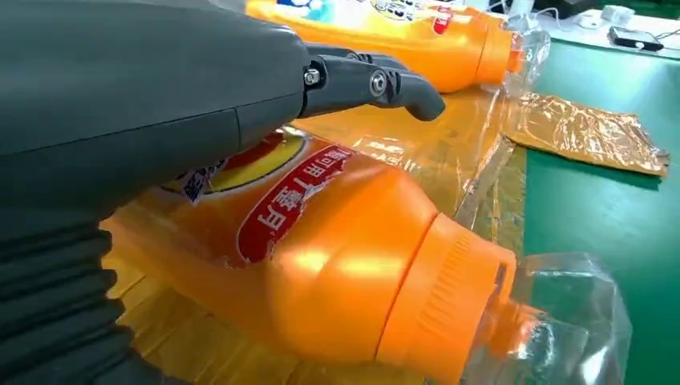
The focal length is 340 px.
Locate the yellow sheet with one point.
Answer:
(577, 129)

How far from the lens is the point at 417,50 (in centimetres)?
24.8

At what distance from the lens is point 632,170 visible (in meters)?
0.206

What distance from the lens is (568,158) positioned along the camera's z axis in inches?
8.29
